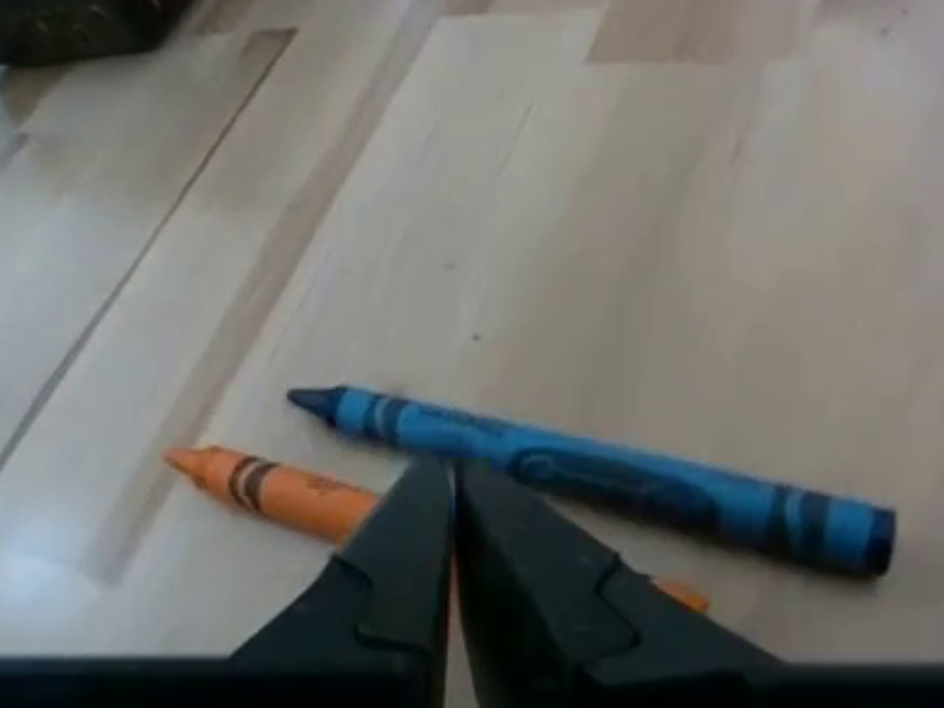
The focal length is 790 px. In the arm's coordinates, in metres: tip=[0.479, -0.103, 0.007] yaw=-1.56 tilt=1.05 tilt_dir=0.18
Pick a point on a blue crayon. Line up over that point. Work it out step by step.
Blue crayon: pixel (826, 531)
Where the gripper would land: (472, 531)
Error right in the image ≈ 0.045 m
Error up in the image ≈ -0.010 m
Image right, in the arm's axes = (cos(yaw), sin(yaw)) = (cos(-1.56), sin(-1.56)) = (0.011, -1.000)
Image up, in the arm's axes = (-sin(yaw), cos(yaw)) = (1.000, 0.011)
Move = error right × image right + error up × image up = 0.045 × (0.011, -1.000) + (-0.010) × (1.000, 0.011) = (-0.010, -0.045) m
Goal = tip + move = (0.479, -0.103) + (-0.010, -0.045) = (0.469, -0.148) m
Distance to move = √((-0.010)² + (-0.045)²) = 0.046 m
Lined up before moving (within 0.02 m)? 0.046 ≥ 0.02, so no
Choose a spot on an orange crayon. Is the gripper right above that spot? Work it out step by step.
Orange crayon: pixel (312, 504)
Where the gripper would land: (472, 531)
Error right in the image ≈ -0.024 m
Error up in the image ≈ 0.006 m
Image right, in the arm's axes = (cos(yaw), sin(yaw)) = (cos(-1.56), sin(-1.56)) = (0.011, -1.000)
Image up, in the arm's axes = (-sin(yaw), cos(yaw)) = (1.000, 0.011)
Move = error right × image right + error up × image up = -0.024 × (0.011, -1.000) + 0.006 × (1.000, 0.011) = (0.006, 0.024) m
Goal = tip + move = (0.479, -0.103) + (0.006, 0.024) = (0.485, -0.079) m
Distance to move = √(0.006² + 0.024²) = 0.025 m
Lined up (within 0.02 m)? 0.025 ≥ 0.02, so no
